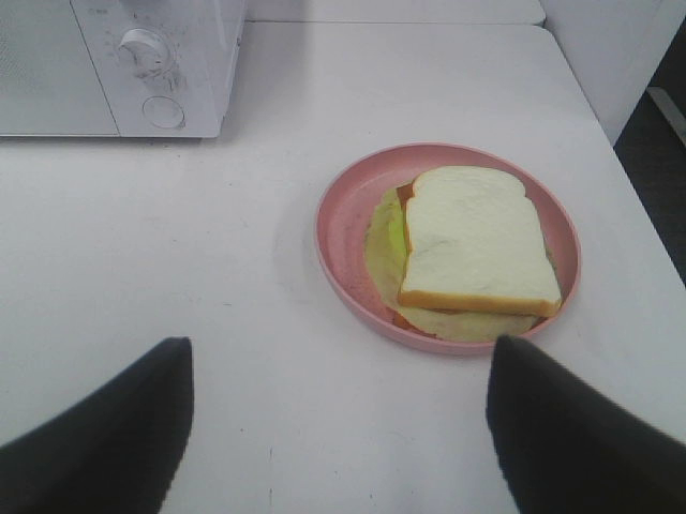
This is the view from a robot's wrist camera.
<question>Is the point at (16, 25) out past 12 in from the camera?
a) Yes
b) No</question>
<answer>a</answer>
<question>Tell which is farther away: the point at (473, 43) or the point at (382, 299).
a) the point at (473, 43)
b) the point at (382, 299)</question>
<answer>a</answer>
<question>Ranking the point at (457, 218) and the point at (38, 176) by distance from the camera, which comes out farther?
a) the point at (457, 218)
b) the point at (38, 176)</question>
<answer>b</answer>
